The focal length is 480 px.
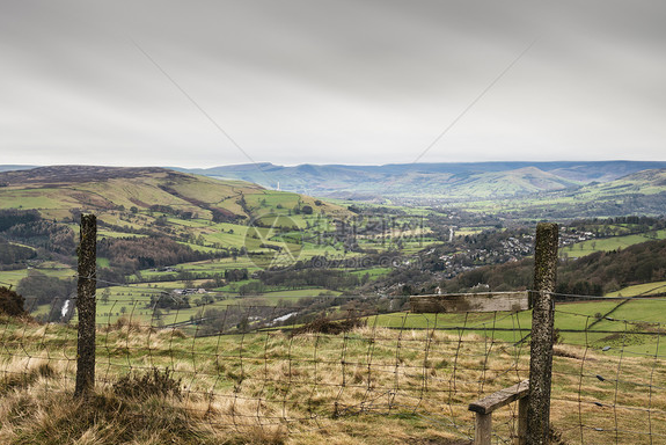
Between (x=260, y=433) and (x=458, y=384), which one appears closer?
(x=260, y=433)

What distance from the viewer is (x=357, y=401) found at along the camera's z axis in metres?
8.80

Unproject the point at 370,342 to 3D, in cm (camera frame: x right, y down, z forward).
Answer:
(121, 393, 1546)

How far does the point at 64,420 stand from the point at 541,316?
6.28 m

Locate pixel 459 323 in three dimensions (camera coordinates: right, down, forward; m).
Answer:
(7.95, 6.45, 30.03)

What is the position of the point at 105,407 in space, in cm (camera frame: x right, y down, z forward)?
(-319, 262, 668)

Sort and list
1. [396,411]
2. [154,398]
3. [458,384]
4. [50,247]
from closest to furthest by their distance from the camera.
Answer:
[154,398]
[396,411]
[458,384]
[50,247]

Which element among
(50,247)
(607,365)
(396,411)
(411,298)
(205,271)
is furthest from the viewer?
(50,247)

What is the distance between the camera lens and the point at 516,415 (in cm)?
806

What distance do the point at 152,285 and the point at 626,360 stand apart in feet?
133

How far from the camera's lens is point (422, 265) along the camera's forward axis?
6524 centimetres

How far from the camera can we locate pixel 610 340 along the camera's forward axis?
2577 centimetres

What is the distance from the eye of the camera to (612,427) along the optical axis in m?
8.24

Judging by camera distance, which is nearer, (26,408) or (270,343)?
(26,408)

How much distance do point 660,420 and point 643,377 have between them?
5.58 m

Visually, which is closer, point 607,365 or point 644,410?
point 644,410

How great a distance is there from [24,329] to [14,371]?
4.64 m

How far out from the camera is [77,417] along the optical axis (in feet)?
21.3

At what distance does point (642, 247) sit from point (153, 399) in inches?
2799

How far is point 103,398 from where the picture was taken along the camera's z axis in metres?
6.78

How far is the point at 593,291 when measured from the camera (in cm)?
4112

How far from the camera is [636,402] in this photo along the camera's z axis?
10.3 metres

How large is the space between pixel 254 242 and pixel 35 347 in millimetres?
67795
